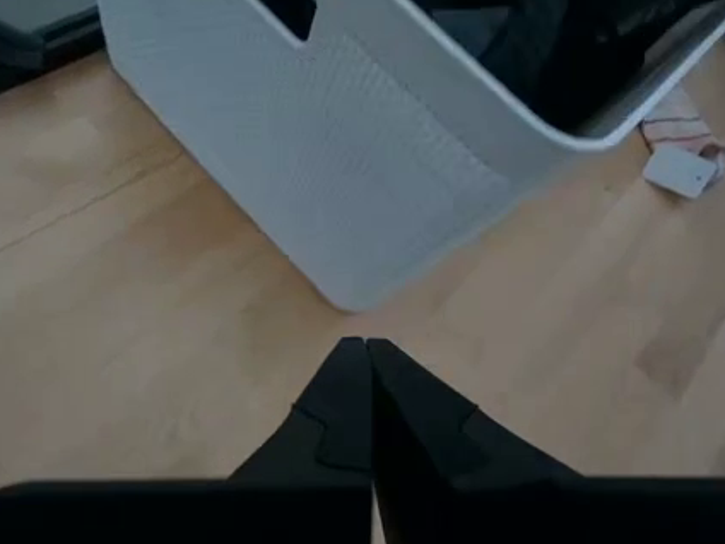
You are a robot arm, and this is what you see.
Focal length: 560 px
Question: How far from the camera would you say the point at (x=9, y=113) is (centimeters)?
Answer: 34.4

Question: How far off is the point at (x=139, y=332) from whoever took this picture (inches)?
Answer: 12.5

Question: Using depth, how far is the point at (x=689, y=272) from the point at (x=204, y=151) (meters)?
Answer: 0.415

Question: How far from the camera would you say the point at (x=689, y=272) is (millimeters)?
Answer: 494

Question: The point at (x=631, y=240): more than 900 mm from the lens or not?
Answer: No

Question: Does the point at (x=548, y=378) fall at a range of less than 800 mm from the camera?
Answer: Yes

